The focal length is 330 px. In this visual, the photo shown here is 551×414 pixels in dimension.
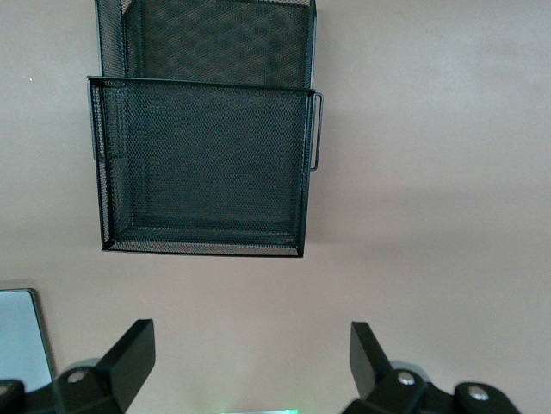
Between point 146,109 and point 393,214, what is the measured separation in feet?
1.386

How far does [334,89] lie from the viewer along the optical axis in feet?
1.679

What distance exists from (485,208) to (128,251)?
22.24 inches

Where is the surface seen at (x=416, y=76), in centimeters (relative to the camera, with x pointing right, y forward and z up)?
(21.4, 51.2, 20.4)

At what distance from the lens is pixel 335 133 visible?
52.7 centimetres

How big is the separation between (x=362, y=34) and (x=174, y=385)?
68.5cm

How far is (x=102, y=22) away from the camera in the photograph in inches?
14.63

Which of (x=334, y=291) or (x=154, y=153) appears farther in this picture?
(x=334, y=291)

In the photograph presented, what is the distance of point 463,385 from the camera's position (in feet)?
0.331

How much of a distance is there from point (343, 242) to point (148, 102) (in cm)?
38.1

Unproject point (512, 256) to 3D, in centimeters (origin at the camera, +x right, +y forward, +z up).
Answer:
(42.0, 58.9, -8.6)

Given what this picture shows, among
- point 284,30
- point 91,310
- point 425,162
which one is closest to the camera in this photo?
point 284,30

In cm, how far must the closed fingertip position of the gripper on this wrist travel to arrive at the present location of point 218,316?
45.8

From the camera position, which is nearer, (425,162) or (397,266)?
(425,162)

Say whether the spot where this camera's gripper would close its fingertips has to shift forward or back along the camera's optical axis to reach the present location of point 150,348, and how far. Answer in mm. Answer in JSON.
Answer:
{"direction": "back", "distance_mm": 20}

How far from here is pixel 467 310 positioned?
0.611m

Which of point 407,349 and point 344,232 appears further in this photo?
point 407,349

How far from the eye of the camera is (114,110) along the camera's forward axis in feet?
1.314

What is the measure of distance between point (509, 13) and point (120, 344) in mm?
650

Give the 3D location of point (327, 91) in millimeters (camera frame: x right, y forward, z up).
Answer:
(77, 512, 179)

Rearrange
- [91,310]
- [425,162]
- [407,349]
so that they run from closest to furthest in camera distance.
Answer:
[425,162], [91,310], [407,349]

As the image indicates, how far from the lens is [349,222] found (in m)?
0.562

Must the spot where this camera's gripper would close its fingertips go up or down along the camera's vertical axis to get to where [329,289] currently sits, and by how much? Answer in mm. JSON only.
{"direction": "down", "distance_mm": 83}

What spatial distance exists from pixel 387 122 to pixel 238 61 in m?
0.250

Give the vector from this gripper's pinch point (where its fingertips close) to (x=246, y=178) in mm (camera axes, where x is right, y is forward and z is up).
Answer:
(-38, 360, 106)

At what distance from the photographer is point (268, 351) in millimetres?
614

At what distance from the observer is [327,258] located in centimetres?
57.5
